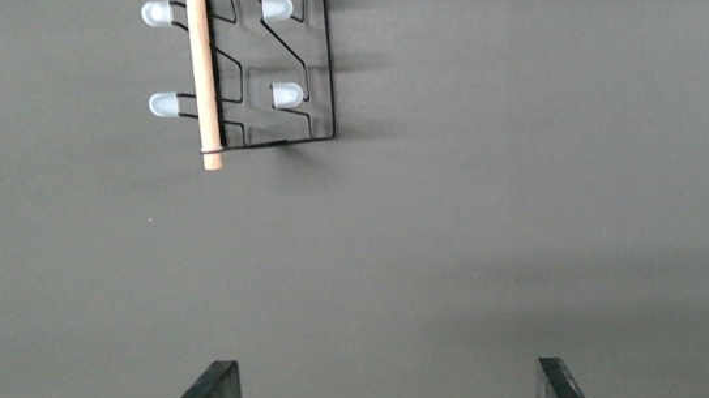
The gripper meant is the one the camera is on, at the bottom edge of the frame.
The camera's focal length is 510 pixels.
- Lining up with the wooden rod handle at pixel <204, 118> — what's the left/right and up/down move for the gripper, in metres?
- 0.153 metres left, 0.106 metres up
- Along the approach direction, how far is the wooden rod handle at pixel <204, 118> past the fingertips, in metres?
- ~0.224 metres
